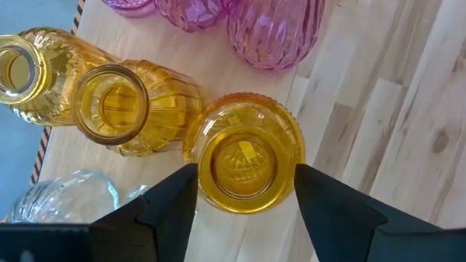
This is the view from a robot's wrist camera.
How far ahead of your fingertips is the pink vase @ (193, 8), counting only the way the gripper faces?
8.9 centimetres or so.

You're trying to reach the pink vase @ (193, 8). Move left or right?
Left, as far as I can tell.

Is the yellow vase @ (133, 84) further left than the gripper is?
Yes.

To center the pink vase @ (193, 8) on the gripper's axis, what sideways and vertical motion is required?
The gripper should go 3.3 centimetres left and 7.5 centimetres up.

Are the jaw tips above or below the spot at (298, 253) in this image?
The jaw tips appear above the spot at (298, 253) in the image.

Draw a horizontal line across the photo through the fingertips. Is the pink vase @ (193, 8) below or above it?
The pink vase @ (193, 8) appears above the fingertips in the photo.

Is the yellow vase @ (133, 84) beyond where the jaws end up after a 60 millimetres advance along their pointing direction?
No.

